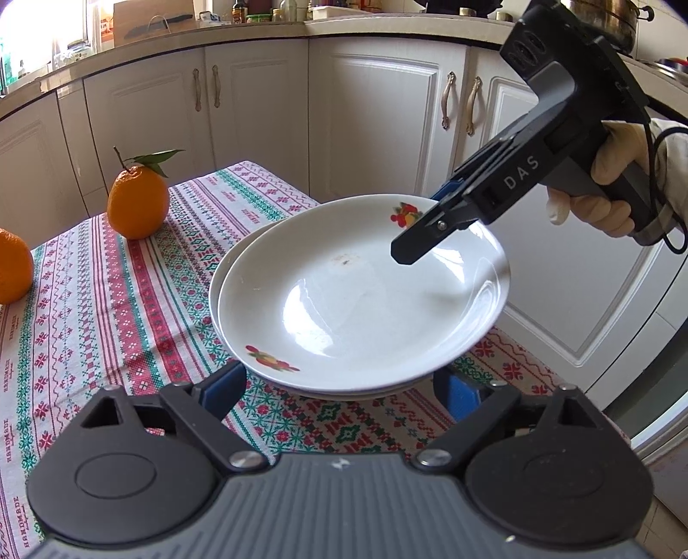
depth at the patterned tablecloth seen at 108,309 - 0.233 m
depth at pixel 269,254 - 0.206 m
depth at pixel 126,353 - 0.202 m
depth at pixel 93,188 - 0.732 m
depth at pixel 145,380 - 0.188 m
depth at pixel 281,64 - 0.887 m
